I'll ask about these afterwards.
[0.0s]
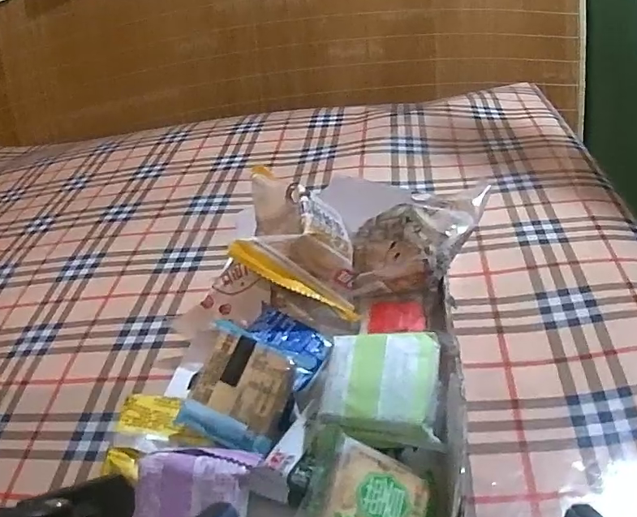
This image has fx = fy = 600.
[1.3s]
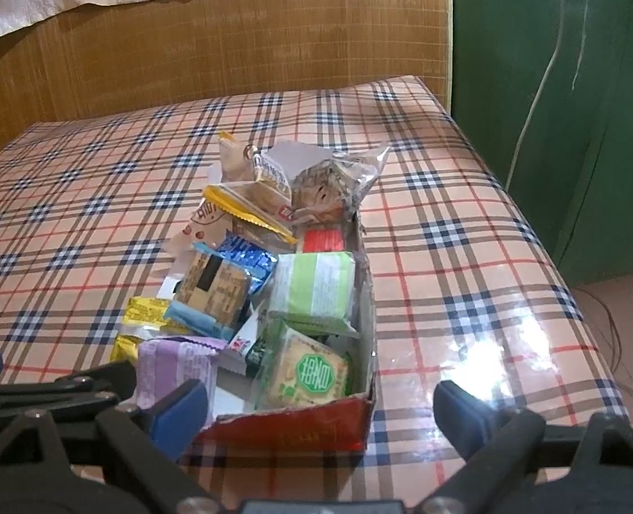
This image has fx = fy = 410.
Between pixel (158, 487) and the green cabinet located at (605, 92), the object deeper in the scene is the green cabinet located at (605, 92).
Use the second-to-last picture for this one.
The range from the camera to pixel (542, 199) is 532 millimetres.
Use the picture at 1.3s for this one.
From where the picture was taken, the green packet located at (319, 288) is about 266 millimetres away.
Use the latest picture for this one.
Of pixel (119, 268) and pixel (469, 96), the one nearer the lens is pixel (119, 268).
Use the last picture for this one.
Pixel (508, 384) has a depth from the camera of 264 millimetres.
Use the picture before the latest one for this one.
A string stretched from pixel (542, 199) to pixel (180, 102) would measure 674 millimetres.
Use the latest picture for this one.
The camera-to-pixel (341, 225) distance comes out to 337 millimetres.
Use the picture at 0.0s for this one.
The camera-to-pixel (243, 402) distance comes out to 290 millimetres.
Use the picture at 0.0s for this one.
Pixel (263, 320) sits 331 millimetres from the camera.
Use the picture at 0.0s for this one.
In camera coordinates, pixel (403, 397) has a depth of 266 millimetres.
